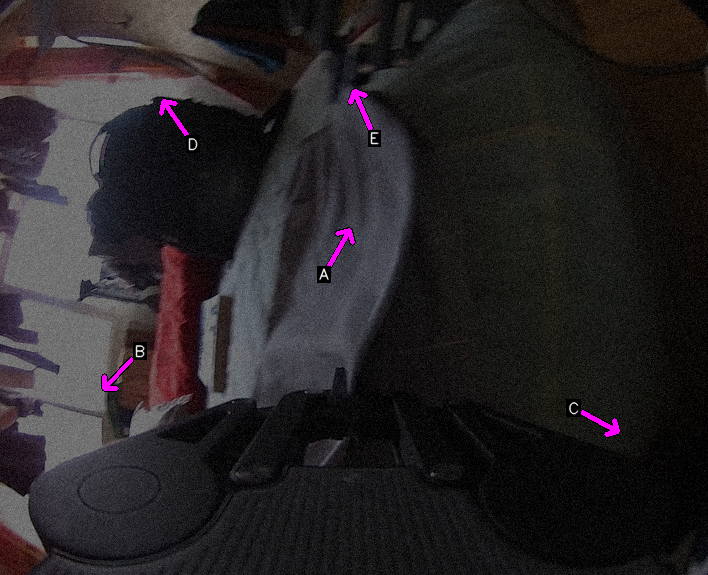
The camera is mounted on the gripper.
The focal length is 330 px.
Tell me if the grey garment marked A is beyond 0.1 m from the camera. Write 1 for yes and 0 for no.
1
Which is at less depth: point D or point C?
I'd say point C.
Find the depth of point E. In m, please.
About 0.198 m.
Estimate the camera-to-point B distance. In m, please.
It's roughly 1.937 m from the lens.
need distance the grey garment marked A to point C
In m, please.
Roughly 0.193 m in a straight line.
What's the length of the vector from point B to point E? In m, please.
Estimated: 2.686 m.
